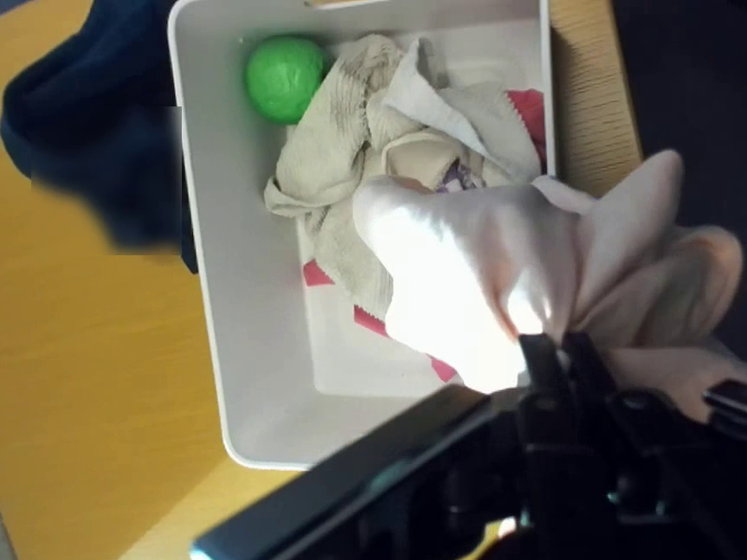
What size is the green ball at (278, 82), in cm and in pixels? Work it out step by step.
Physical span ≈ 7.5 cm
Opposite edges: (263, 114), (301, 38)
Apparent span = √((301 − 263)² + (114 − 38)²) = 85 px
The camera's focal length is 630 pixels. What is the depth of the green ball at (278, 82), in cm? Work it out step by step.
Distance = focal length × physical span / apparent span = 630 × 7.5 / 85 = 55.6 cm
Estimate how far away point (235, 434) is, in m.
0.565
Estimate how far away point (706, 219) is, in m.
1.278
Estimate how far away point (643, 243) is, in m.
0.193
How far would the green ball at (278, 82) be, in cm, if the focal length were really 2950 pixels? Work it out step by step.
Distance = focal length × physical span / apparent span = 2950 × 7.5 / 85 = 260.3 cm
